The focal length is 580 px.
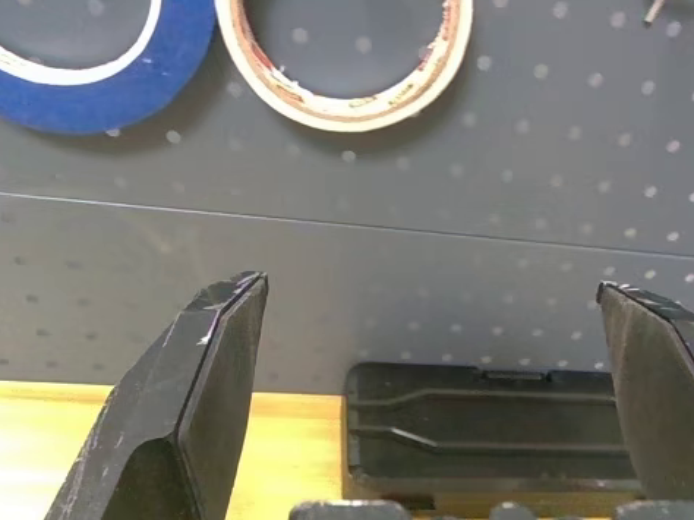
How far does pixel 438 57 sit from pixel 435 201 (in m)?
0.07

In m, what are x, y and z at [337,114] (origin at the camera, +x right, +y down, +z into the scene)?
(-0.004, -0.056, 0.227)

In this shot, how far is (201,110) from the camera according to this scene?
23.8 centimetres

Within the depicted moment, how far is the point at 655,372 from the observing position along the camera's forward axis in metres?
0.10

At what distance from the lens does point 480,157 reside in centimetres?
25.4

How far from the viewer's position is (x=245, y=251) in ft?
0.93

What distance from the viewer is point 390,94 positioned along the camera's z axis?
0.749 ft

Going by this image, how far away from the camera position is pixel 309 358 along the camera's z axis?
1.071 feet

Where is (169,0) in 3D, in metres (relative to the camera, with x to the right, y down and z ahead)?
(-0.061, -0.089, 0.204)

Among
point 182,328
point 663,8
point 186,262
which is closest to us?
point 182,328

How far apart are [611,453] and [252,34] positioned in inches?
10.44

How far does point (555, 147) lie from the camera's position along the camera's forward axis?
0.25 meters

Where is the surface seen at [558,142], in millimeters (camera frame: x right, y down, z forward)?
(93, -51, 250)

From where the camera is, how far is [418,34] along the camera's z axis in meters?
0.22

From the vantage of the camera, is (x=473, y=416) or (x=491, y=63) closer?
(x=491, y=63)

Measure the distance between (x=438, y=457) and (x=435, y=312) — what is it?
0.07 metres

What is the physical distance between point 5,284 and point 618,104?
29.5 cm

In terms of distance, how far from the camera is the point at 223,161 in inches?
9.96

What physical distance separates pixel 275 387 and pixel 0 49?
211mm

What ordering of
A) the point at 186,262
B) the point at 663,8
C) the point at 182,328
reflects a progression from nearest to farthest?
the point at 182,328
the point at 663,8
the point at 186,262

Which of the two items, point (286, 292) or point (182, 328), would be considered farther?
point (286, 292)

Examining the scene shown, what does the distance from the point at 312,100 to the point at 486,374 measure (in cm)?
19.2
